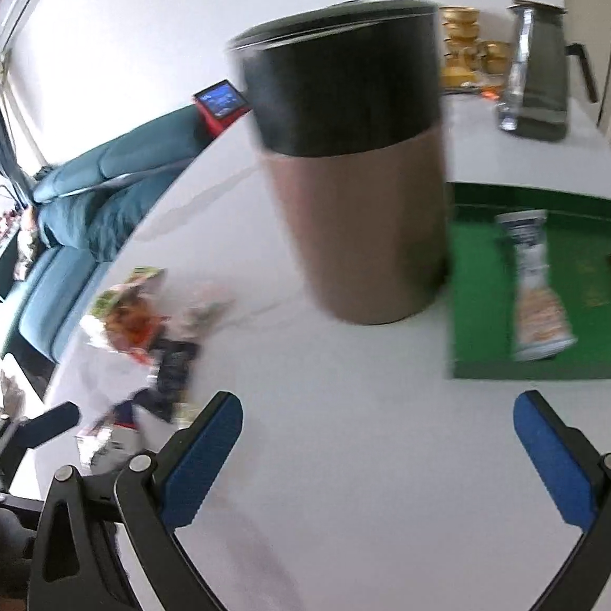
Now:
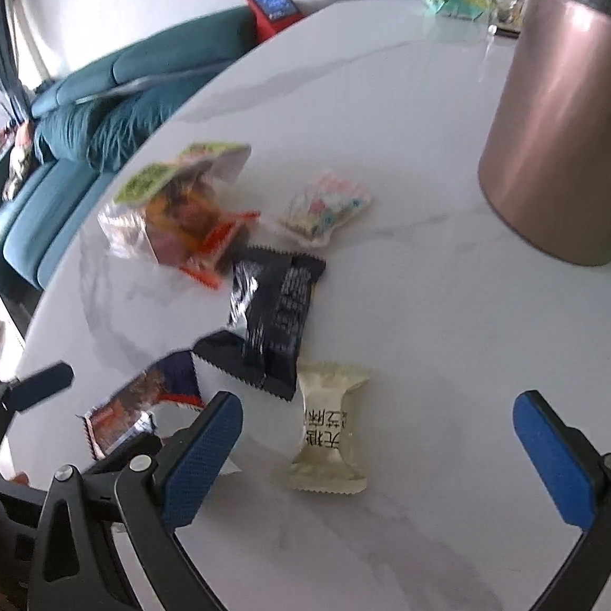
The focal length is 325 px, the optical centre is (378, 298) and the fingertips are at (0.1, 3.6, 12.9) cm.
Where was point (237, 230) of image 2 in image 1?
[156, 328]
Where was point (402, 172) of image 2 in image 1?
[256, 273]
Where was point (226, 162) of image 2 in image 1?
[150, 283]
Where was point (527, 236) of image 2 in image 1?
[325, 310]
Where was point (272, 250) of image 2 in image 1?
[170, 340]
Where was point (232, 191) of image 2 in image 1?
[157, 300]
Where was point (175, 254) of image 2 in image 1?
[124, 344]
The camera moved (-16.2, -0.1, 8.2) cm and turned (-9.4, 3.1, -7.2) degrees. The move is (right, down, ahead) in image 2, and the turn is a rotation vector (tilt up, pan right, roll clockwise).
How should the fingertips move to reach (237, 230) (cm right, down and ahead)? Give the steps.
In image 1: (156, 328)
Lens distortion: too large to triangulate
Depth by eye ≈ 19.4 cm
Right of the camera ≈ -9.2 cm
Down from the camera ≈ -4.5 cm
From the fingertips = (right, down, depth) − fingertips = (-9.2, -4.5, 19.4) − (0.1, 3.6, 12.9) = (-9.3, -8.1, 6.5) cm
Between the fingers? no
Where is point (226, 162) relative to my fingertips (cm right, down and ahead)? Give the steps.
In image 1: (150, 283)
Lens distortion: too large to triangulate
Depth by eye ≈ 20.1 cm
Right of the camera ≈ -11.0 cm
Down from the camera ≈ -9.9 cm
From the fingertips = (right, down, depth) − fingertips = (-11.0, -9.9, 20.1) − (0.1, 3.6, 12.9) = (-11.1, -13.5, 7.2) cm
Between the fingers? no
